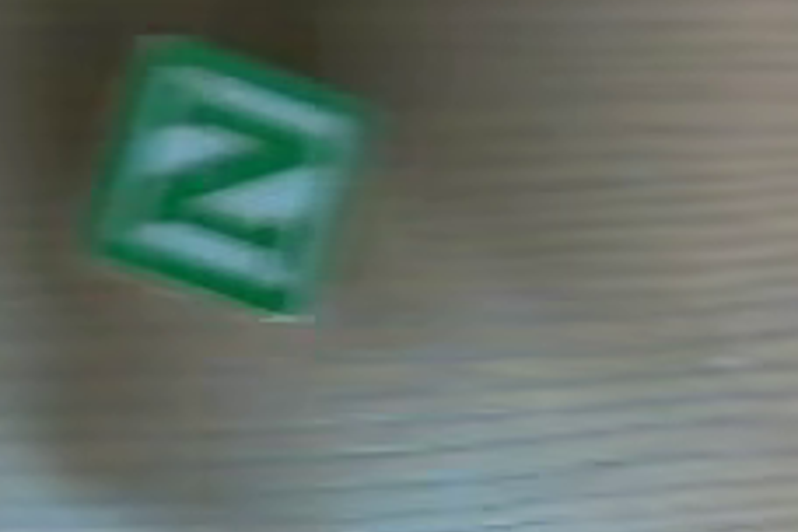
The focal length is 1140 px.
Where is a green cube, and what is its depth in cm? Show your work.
Position in the image: (229, 169)
Endpoints: (189, 289), (263, 66)
Apparent size = sqrt((263 - 189)**2 + (289 - 66)**2) = 235 px
Physical size ~ 2.9 cm
Distance = focal length * physical size / apparent size = 1140 * 2.9 / 235 = 14.1 cm
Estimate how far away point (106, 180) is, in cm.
13.9
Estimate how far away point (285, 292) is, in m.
0.14
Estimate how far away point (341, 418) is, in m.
0.17
